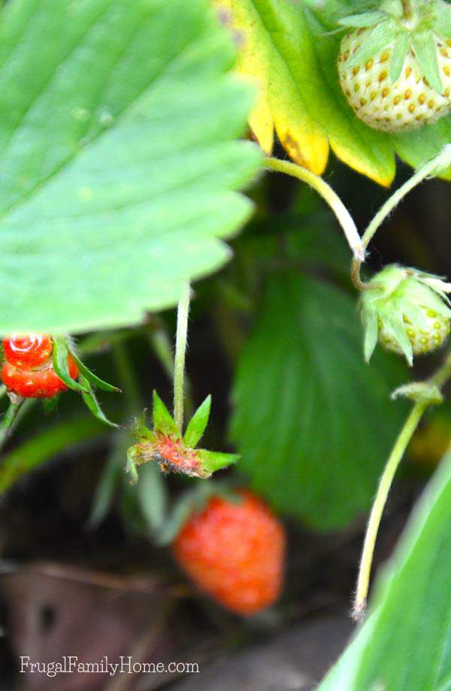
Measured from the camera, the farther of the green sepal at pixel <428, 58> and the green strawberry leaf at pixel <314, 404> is the green strawberry leaf.
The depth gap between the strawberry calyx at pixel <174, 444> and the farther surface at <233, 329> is 14.7 cm.
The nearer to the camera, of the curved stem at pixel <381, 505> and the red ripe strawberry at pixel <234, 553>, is the curved stem.
